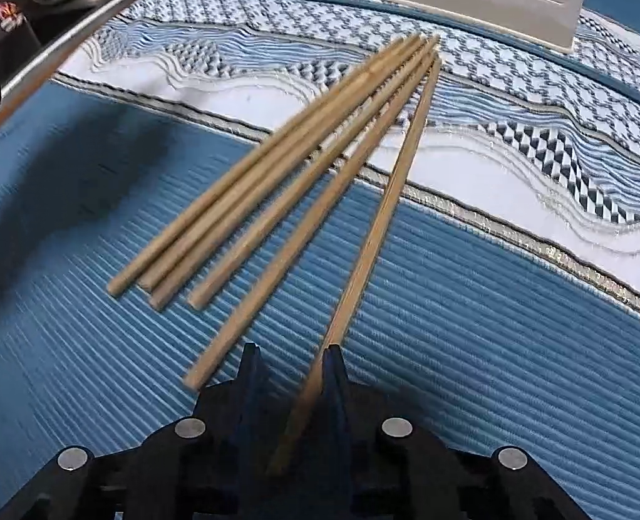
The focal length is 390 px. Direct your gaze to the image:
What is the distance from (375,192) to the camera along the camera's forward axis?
0.557 ft

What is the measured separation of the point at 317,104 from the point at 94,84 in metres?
0.205

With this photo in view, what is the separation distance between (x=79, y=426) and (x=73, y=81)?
299 mm

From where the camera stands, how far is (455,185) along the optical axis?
0.551 feet

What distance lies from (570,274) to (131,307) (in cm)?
19.2

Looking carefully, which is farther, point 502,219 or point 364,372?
point 502,219

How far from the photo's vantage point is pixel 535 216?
156 millimetres

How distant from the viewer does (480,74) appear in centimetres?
20.7

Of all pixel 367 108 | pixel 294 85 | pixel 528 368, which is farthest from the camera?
pixel 294 85

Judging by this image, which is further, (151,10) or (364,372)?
(151,10)

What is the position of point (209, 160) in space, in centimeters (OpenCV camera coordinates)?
(-5.8, -5.3, 19.2)

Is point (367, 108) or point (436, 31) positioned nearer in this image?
point (367, 108)

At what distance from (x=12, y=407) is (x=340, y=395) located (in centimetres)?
16.3

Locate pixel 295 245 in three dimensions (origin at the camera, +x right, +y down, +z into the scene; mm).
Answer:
(-10, -6, 155)

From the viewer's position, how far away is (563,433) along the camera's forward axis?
0.112 m

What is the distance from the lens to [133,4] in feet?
1.053

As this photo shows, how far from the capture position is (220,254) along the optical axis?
0.161 meters

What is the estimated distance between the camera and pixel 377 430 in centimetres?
8.0

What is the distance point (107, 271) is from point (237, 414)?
120mm

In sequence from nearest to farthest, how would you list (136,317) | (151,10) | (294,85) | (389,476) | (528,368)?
(389,476) < (528,368) < (136,317) < (294,85) < (151,10)

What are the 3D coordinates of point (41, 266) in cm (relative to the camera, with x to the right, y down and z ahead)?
(-15.2, 0.4, 17.2)

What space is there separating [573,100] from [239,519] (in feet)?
0.913

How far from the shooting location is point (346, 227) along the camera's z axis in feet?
0.534
